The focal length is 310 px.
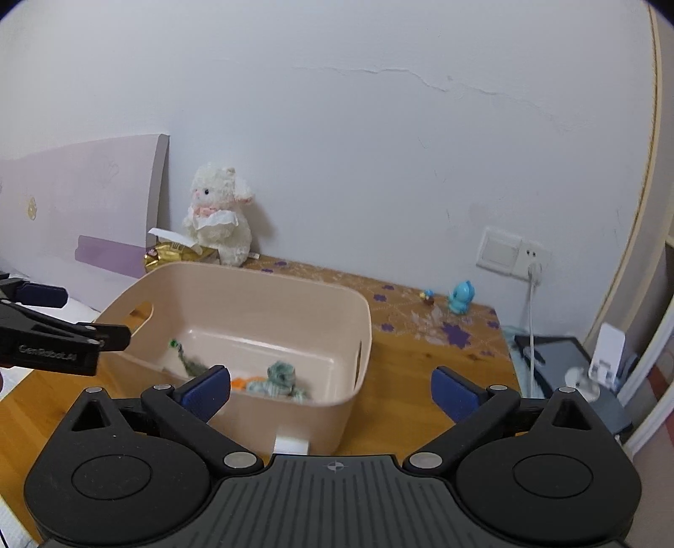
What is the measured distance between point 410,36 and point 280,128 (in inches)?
13.75

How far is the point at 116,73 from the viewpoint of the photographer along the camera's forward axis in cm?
59.1

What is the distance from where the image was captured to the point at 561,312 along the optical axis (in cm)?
65.4

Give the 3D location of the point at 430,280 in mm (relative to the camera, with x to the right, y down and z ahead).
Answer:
(220, -39, 704)

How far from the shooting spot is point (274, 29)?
1.646 feet

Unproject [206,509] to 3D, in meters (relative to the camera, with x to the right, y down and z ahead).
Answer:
(-0.022, 0.037, 0.042)

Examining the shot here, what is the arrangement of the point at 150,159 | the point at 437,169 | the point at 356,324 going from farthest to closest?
1. the point at 150,159
2. the point at 437,169
3. the point at 356,324

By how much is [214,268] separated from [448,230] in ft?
1.580

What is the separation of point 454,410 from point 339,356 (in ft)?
1.116

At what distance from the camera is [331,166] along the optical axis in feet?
2.082

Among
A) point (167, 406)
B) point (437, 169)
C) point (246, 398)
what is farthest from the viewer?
point (437, 169)

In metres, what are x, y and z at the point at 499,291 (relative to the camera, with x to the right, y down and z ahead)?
(0.387, -0.014, 0.675)

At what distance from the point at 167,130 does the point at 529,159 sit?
0.874 metres

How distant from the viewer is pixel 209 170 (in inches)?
23.37

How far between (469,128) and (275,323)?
0.527 m

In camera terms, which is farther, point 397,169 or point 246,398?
point 397,169

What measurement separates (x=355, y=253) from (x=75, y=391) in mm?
618

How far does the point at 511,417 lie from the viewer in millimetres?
78

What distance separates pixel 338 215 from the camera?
68.2cm

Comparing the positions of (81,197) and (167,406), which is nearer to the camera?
(167,406)

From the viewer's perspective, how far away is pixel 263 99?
1.932 feet

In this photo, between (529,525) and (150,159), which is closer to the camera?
(529,525)

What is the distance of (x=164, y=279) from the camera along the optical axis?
16.17 inches
